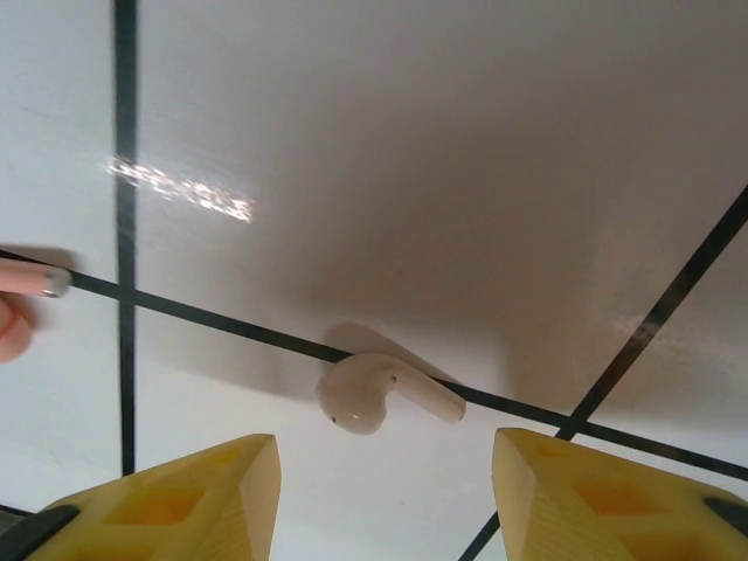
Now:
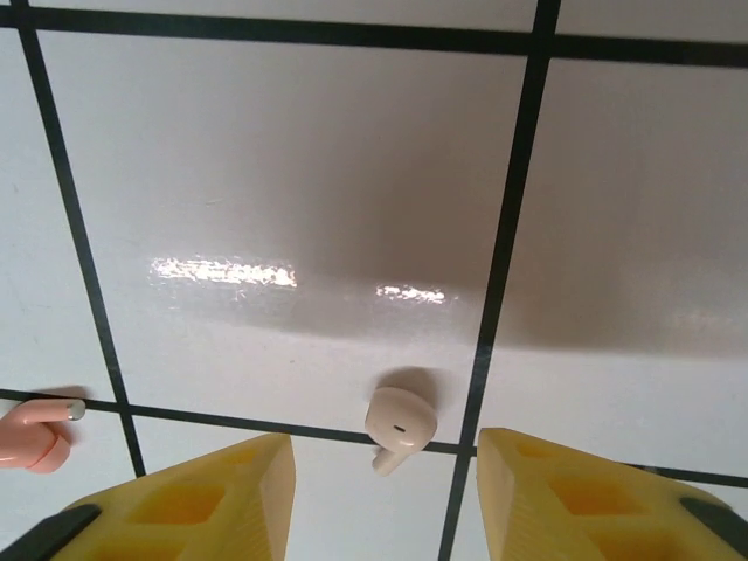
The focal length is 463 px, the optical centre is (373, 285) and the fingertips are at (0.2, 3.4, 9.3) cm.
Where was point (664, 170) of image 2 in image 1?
out of view
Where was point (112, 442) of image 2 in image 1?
[97, 338]
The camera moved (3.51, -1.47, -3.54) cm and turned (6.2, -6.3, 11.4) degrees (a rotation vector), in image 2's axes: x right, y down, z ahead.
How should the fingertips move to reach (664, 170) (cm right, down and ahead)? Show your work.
Same point in image 1: out of view, so can't triangulate
Estimated depth ≈ 9.0 cm
Right of the camera = (x - centre x) * depth / focal length = (664 - 373) * 9.0 / 463 = 5.7 cm
Down from the camera = (y - centre y) * depth / focal length = (170 - 285) * 9.0 / 463 = -2.2 cm
From the fingertips = (right, down, depth) - fingertips = (5.7, -2.2, 9.0) - (0.2, 3.4, 9.3) = (5.5, -5.6, -0.3) cm
Would the fingertips close on that exact spot? no
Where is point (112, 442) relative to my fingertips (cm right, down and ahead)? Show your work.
Same point in image 1: (97, 338)
Lens distortion: small
With the camera's turn undone = (97, 338) rotated by (-6.2, 6.3, -11.4) degrees = (176, 432)
Disparity in x = 176 - 112 = 64 px
Pixels from centre = 176 - 373 = -197 px
Depth = (focal length * move right - pixels from centre * move ahead) / disparity = (463 * 3.51 - (-197) * (-3.54)) / 64 = (1625.13 - 697.38) / 64 = 927.75 / 64 = 14.5 cm
Right of the camera = (x - centre x) * depth / focal length = (112 - 373) * 14.5 / 463 = -8.2 cm
Down from the camera = (y - centre y) * depth / focal length = (442 - 285) * 14.5 / 463 = 4.9 cm
From the fingertips = (right, down, depth) - fingertips = (-8.2, 4.9, 14.5) - (0.2, 3.4, 9.3) = (-8.4, 1.5, 5.2) cm
Would the fingertips close on that exact spot? no
